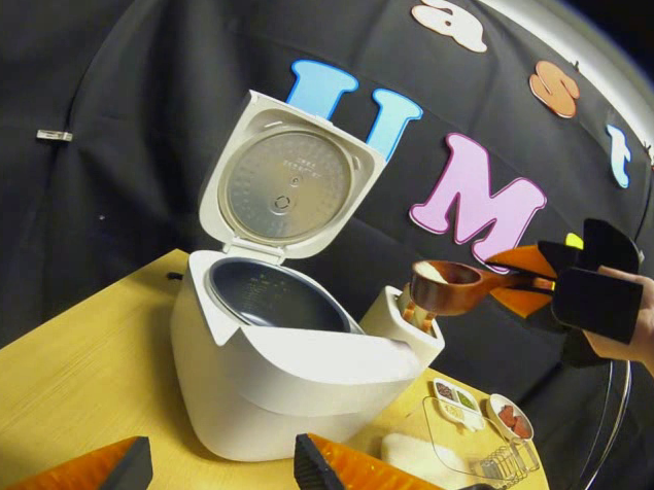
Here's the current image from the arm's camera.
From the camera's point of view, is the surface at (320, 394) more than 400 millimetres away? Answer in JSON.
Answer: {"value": false}
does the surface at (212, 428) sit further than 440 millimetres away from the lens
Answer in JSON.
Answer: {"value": false}
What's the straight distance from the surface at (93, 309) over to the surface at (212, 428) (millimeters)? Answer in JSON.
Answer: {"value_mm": 310}
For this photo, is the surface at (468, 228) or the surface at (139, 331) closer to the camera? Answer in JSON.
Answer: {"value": "surface at (139, 331)"}
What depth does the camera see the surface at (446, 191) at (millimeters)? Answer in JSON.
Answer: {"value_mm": 792}
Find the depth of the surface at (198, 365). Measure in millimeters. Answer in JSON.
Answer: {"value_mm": 291}
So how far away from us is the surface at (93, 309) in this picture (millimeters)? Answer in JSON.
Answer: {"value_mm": 404}
